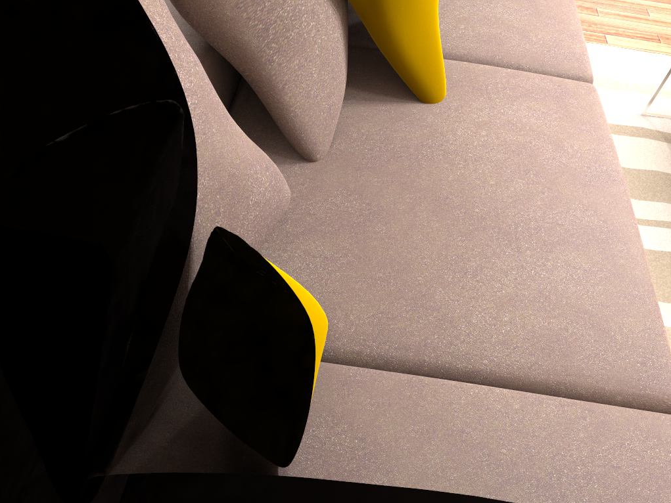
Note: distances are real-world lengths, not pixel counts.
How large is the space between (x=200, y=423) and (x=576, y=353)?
68cm

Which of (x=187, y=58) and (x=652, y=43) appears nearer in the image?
(x=187, y=58)

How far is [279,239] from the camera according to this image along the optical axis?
1.17 meters

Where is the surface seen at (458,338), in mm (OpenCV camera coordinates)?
(224, 159, 1063)

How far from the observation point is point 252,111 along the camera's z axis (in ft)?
4.66

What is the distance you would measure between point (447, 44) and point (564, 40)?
38cm

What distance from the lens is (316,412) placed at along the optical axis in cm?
95

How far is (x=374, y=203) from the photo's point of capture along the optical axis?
1.23 meters

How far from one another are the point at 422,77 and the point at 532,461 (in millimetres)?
907

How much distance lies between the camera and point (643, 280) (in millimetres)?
1198

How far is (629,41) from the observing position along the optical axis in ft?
9.47

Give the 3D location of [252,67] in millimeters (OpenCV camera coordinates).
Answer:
(-166, -367, 1165)

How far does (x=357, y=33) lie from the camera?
1683 millimetres

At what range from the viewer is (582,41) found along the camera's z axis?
1.78 metres

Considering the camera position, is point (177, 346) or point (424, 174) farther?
point (424, 174)

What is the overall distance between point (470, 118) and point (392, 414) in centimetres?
80

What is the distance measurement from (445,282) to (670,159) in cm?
169

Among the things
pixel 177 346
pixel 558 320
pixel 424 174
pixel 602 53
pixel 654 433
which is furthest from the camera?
pixel 602 53

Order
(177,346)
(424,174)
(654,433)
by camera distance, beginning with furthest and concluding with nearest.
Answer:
(424,174), (654,433), (177,346)

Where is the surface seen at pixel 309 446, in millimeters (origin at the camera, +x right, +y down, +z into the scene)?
(-41, 302, 902)

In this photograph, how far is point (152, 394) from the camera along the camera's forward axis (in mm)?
894

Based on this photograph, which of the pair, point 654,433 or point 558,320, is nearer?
point 654,433

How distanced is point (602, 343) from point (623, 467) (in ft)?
0.77
